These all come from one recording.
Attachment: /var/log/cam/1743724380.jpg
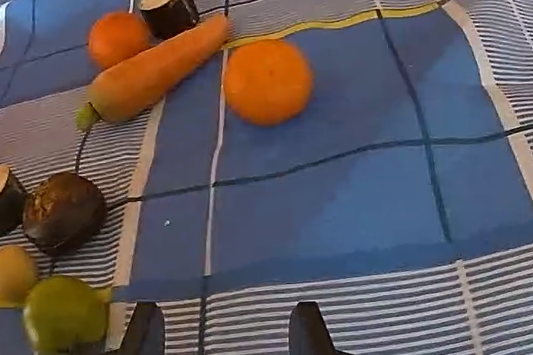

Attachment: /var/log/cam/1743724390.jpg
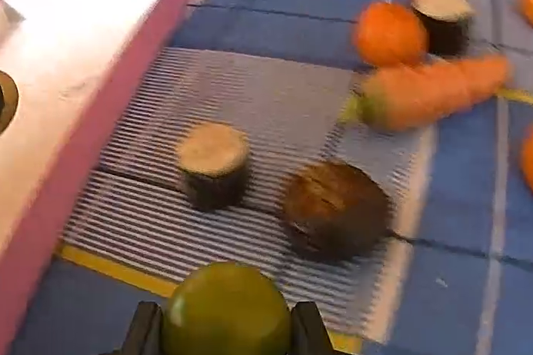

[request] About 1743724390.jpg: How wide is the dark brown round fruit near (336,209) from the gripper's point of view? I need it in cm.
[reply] 4.1
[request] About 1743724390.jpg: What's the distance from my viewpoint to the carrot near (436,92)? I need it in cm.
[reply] 19.3
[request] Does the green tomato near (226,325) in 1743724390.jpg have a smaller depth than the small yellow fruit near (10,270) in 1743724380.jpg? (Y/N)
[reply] Y.
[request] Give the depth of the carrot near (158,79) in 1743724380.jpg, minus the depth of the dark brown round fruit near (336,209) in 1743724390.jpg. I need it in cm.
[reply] 8.3
